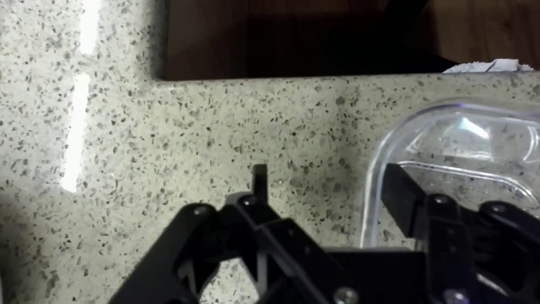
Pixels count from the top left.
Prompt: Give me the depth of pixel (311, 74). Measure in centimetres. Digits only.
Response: 107.6

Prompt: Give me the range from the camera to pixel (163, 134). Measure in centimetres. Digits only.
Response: 19.8

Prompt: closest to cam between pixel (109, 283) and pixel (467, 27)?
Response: pixel (109, 283)

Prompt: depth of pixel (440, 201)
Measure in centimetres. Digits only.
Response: 12.3

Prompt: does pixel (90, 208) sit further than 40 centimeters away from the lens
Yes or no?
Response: no

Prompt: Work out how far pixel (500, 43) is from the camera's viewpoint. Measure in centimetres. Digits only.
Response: 112.2

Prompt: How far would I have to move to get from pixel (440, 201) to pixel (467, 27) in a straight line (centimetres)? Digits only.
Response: 129.8

